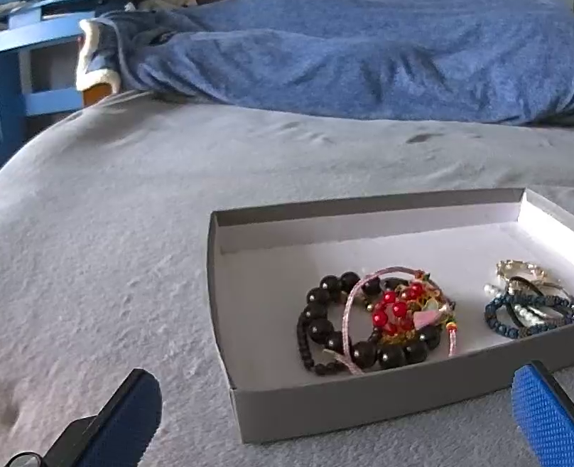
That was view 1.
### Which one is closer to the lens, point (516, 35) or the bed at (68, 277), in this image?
the bed at (68, 277)

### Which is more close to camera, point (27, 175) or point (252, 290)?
point (252, 290)

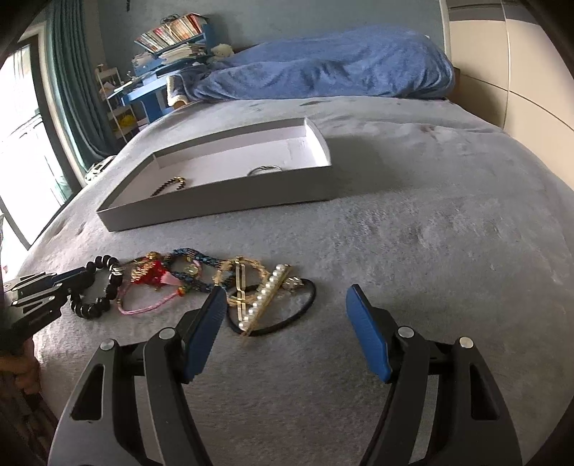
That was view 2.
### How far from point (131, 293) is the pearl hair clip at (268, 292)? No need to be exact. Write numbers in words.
one hundred twenty-seven millimetres

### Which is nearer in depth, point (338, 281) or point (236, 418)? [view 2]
point (236, 418)

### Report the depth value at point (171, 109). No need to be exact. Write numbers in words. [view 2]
one thousand five hundred ninety millimetres

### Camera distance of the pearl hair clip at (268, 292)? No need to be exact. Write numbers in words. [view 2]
one hundred forty millimetres

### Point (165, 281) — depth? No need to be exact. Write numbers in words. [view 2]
one hundred forty-seven millimetres

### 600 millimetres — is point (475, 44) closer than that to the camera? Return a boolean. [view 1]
false

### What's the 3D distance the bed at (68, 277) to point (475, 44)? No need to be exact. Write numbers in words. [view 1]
one thousand seventy-two millimetres

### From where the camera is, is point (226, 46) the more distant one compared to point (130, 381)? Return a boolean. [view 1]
true

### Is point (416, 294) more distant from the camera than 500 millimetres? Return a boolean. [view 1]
false

